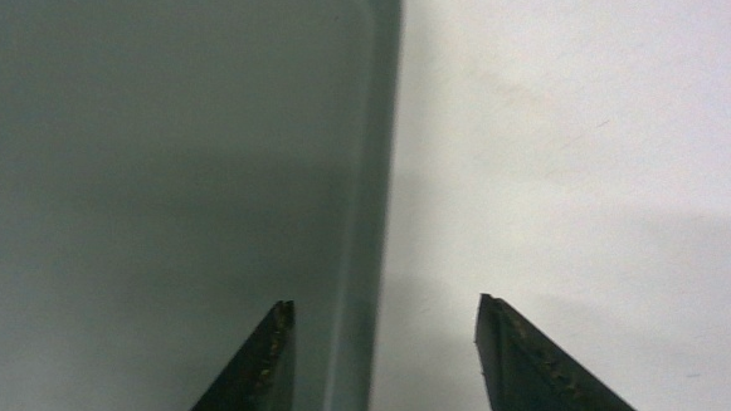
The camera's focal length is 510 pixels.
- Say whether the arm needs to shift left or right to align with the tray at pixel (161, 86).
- left
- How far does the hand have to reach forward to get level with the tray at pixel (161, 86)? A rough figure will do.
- 0.08 m
